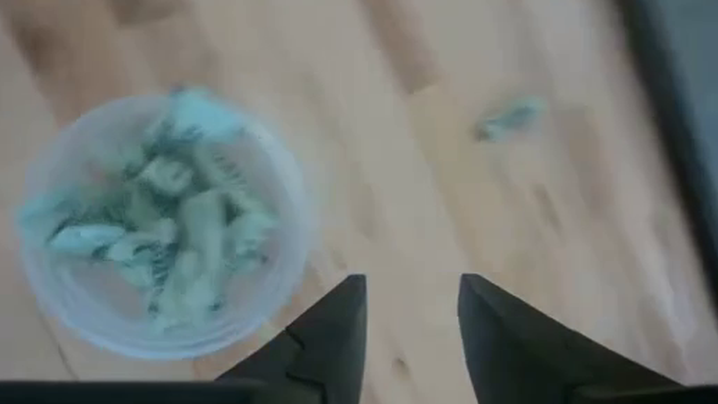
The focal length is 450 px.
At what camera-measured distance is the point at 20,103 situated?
20.6 centimetres

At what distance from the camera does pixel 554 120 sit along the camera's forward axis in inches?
13.14

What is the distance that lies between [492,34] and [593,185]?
142mm

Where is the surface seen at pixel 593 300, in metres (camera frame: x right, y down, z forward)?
(0.182, 0.077, 0.342)

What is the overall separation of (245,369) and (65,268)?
0.458ft

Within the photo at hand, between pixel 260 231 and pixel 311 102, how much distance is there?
9.6 centimetres

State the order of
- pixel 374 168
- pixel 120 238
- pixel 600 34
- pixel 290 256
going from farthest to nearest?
1. pixel 600 34
2. pixel 374 168
3. pixel 290 256
4. pixel 120 238

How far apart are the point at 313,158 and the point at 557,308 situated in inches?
8.36

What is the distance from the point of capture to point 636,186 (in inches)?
14.45

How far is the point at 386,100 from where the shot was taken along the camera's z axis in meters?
0.279

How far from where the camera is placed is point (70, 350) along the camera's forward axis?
0.682 feet

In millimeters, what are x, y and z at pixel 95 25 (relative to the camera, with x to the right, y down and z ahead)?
(-126, -84, 220)

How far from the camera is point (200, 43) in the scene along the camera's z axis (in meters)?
0.238

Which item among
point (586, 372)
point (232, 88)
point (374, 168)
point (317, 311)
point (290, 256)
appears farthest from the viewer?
point (374, 168)

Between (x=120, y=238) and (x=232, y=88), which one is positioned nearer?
(x=120, y=238)

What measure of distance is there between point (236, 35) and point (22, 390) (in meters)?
0.237

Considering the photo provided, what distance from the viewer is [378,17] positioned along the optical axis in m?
0.280

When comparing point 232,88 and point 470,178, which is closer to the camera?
point 232,88

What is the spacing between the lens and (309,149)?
258mm

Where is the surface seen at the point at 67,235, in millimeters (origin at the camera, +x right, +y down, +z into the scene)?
(-104, 12, 163)

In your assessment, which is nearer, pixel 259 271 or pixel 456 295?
pixel 259 271

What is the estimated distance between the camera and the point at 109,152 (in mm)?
181
